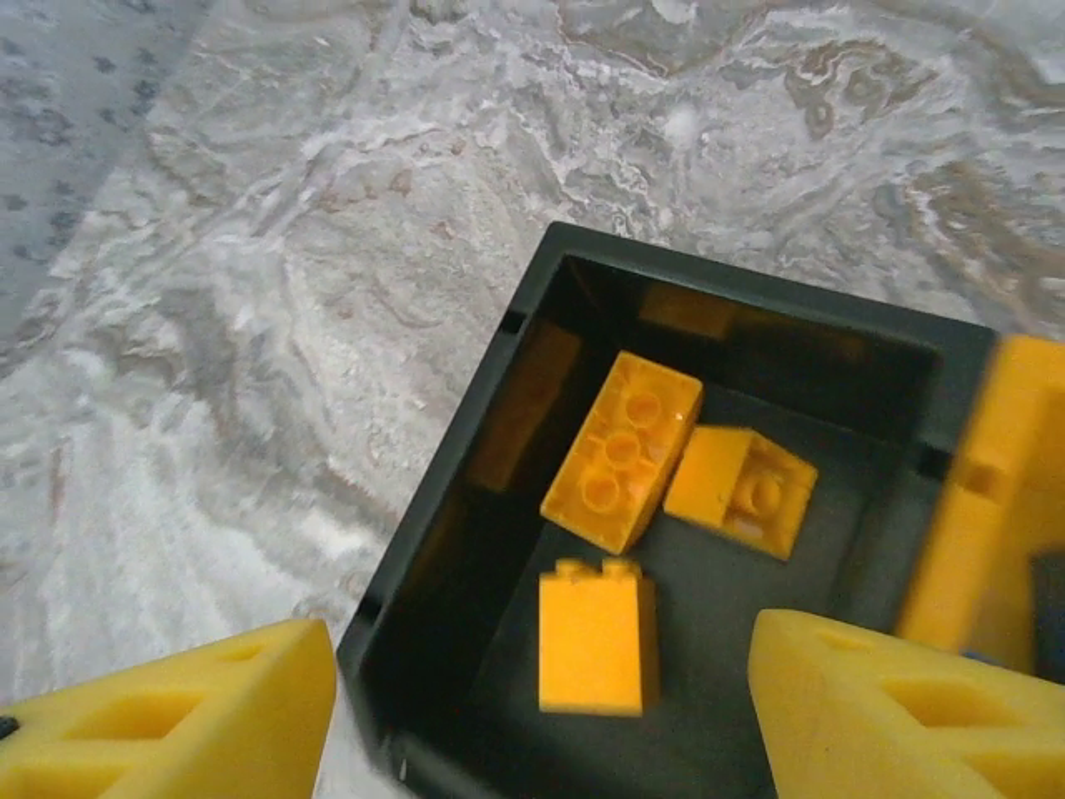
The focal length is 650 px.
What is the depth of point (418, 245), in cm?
31.6
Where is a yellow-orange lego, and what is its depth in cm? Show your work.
Location: (604, 495)
Edge pixels: (583, 536), (668, 370)
Apparent size = √((668 - 583)² + (536 - 370)²) = 186 px
Physical size ≈ 6.4 cm
Depth = focal length × physical size / apparent size = 650 × 6.4 / 186 = 22.4 cm
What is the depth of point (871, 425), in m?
0.208
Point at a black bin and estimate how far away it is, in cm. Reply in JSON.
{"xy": [862, 387], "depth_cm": 18.3}
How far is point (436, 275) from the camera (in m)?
0.306
